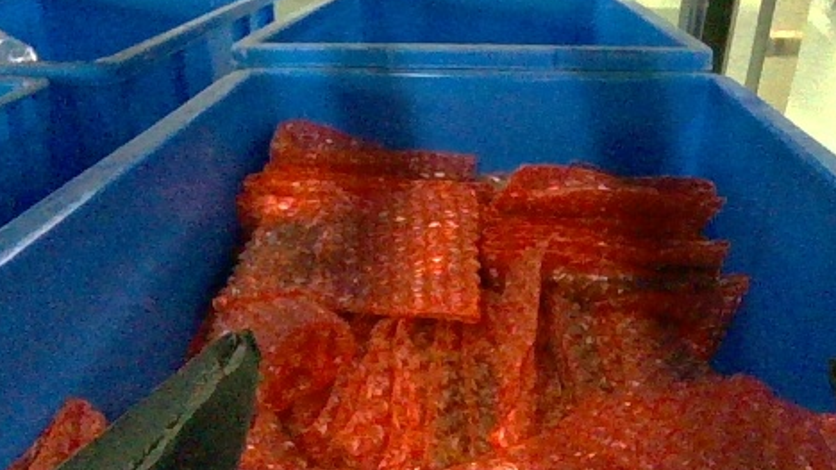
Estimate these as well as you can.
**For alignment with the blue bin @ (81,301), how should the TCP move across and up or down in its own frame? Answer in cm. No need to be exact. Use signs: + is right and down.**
(-17, 11)

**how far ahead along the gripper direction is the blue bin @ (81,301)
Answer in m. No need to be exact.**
0.14

